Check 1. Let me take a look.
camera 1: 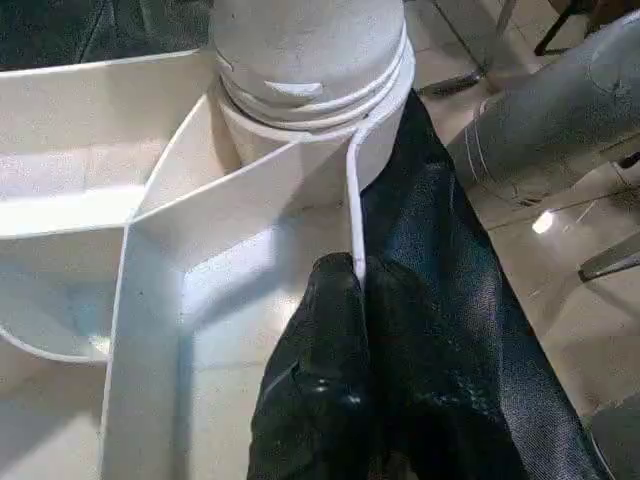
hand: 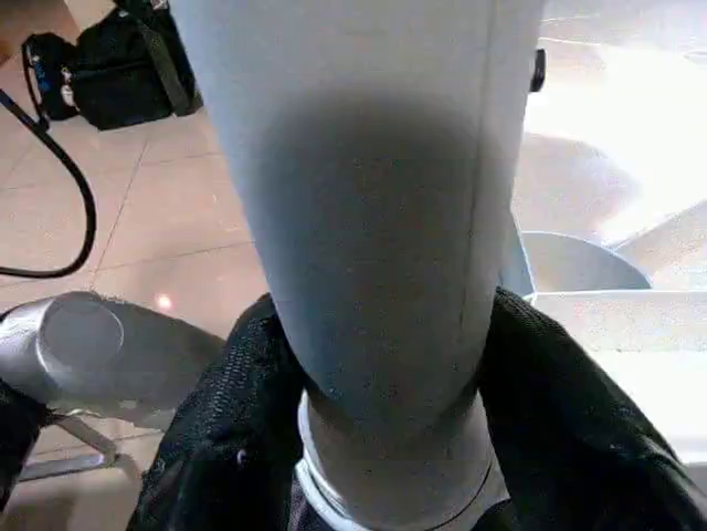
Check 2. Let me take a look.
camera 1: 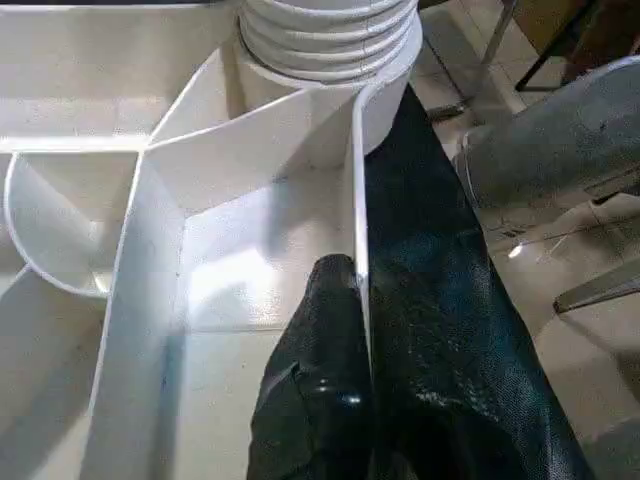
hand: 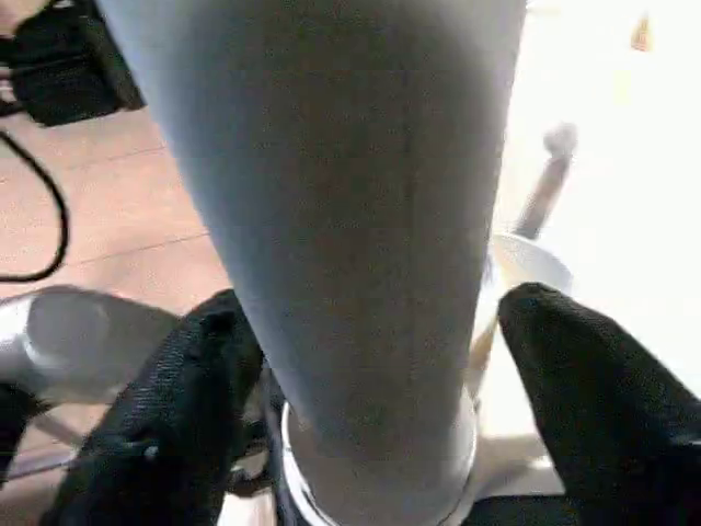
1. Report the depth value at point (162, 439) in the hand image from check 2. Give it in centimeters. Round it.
6
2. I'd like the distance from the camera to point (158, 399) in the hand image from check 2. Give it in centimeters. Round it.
6
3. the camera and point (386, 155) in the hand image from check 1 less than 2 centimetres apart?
nope
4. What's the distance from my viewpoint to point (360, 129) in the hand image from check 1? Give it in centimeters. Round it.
5
